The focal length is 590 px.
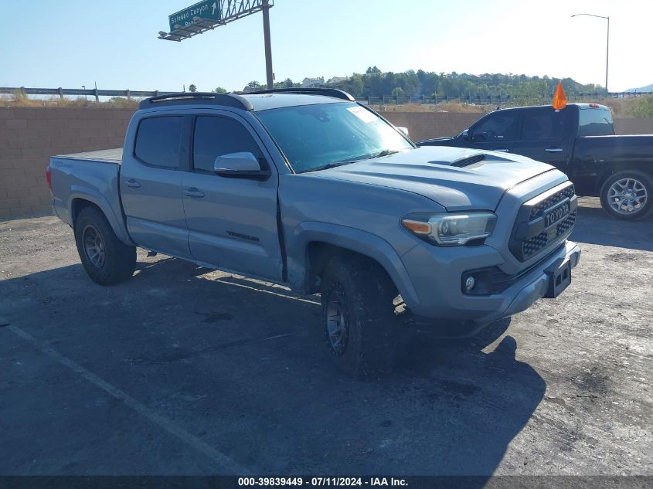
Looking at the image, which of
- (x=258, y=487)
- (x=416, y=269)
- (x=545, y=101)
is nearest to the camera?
(x=258, y=487)

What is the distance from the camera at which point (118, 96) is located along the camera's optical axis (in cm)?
2505

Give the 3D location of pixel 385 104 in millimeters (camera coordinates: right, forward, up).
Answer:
(3217, 32344, 7662)

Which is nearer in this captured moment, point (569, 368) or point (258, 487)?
point (258, 487)

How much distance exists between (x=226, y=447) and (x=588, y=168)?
26.1ft

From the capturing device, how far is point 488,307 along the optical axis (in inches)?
143

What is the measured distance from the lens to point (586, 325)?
5027 mm

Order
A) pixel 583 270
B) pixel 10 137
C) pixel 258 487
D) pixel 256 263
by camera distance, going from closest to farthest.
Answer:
1. pixel 258 487
2. pixel 256 263
3. pixel 583 270
4. pixel 10 137

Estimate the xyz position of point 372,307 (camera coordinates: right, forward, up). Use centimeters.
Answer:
(30, 393, -42)

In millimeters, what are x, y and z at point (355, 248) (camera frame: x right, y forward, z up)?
(194, 3902, -26)

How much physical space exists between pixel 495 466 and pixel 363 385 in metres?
1.20

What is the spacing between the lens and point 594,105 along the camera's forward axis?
1028 centimetres

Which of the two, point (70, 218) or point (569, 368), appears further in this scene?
point (70, 218)

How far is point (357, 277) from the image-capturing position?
398cm

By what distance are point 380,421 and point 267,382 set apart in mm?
975

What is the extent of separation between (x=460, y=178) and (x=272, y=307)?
2.65 metres

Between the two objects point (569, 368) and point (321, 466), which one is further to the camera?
point (569, 368)

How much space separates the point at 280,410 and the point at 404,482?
107 cm

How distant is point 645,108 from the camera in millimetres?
30438

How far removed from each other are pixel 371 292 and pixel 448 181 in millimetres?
900

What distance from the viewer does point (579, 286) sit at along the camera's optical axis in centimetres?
608

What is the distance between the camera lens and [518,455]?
3.22 m

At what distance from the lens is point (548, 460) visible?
317cm
